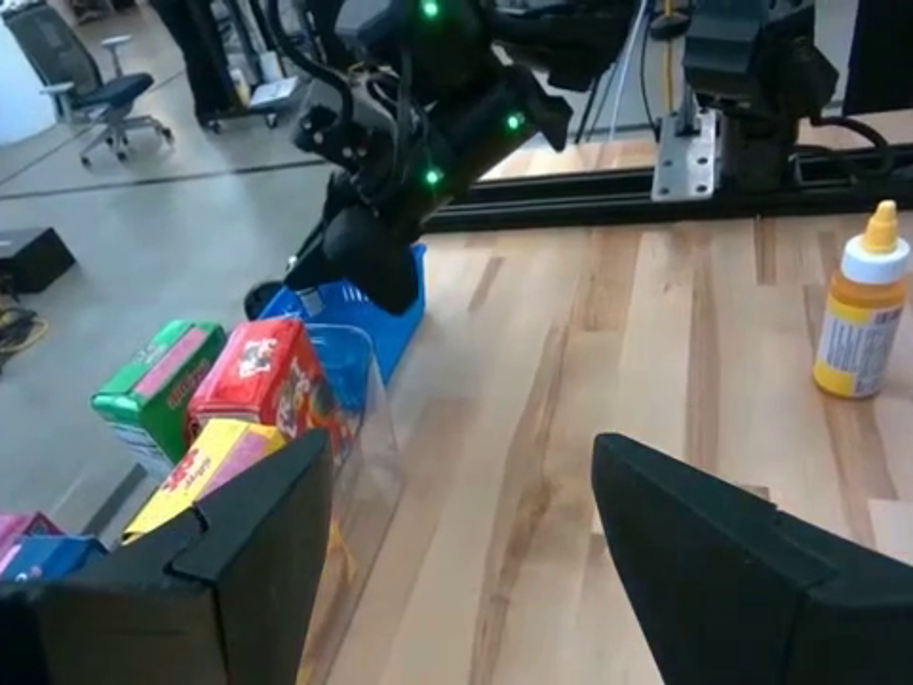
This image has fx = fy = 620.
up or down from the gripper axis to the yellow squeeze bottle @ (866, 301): Down.
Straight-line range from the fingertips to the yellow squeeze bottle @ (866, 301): 31.3 cm.
